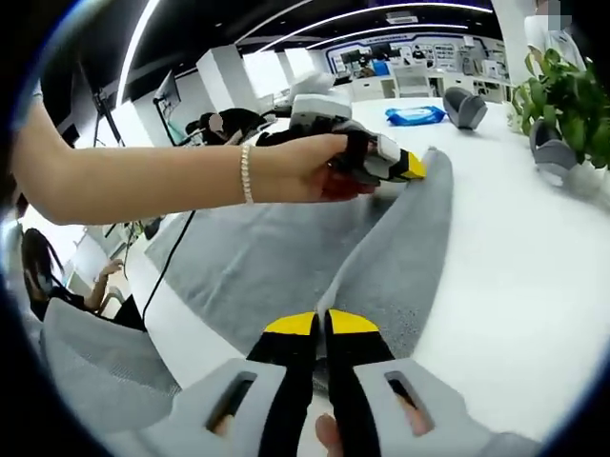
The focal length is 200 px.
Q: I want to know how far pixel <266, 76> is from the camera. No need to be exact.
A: Estimated at 4289 mm.
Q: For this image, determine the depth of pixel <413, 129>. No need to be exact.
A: Estimated at 444 mm.
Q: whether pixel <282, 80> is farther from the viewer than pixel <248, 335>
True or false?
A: True
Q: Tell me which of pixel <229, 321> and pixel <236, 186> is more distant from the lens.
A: Pixel <229, 321> is further away.
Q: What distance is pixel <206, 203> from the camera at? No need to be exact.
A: The camera is 164 mm from pixel <206, 203>.
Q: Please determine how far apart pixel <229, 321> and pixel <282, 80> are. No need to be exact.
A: Approximately 6169 mm.
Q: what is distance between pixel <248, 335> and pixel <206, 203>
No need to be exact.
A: It's about 139 mm.
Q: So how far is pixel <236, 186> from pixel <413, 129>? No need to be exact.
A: approx 475 mm
